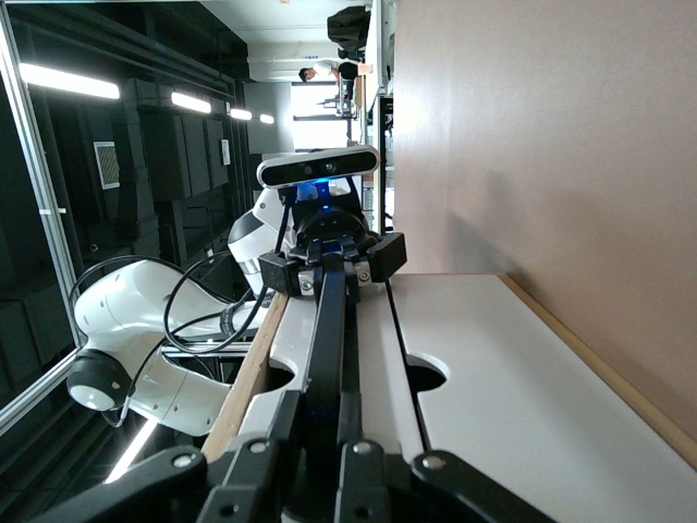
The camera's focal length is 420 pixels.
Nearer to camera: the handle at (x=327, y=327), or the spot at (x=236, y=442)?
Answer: the spot at (x=236, y=442)
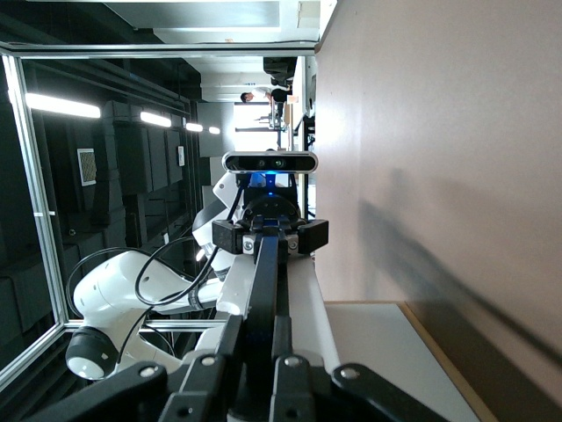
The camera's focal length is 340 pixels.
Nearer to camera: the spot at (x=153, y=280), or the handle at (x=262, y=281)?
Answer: the handle at (x=262, y=281)
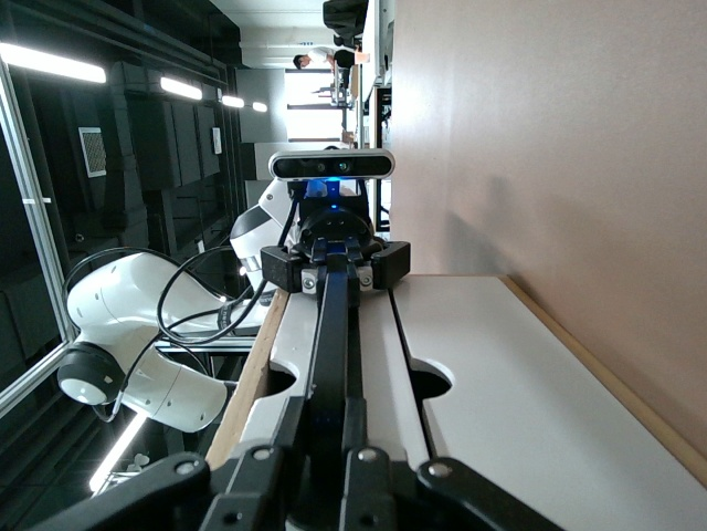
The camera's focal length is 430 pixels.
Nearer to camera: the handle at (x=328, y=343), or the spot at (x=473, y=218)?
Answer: the handle at (x=328, y=343)
